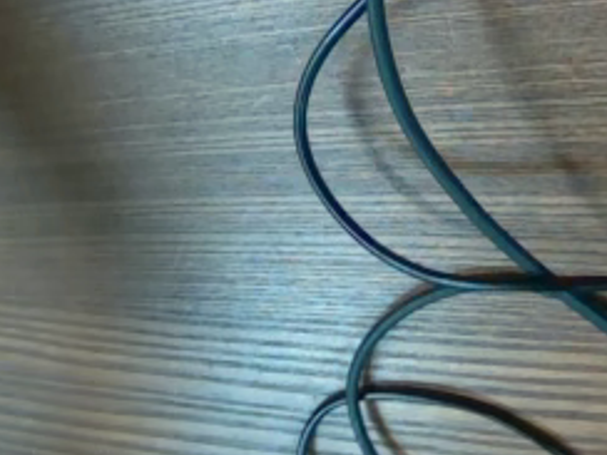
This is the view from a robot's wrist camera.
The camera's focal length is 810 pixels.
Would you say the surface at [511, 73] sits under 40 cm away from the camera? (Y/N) Y
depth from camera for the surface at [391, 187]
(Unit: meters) 0.222 m
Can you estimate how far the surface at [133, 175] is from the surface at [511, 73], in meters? 0.125 m
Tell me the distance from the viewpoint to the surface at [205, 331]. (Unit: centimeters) 27.5 cm
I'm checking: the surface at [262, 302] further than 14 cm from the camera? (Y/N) Y
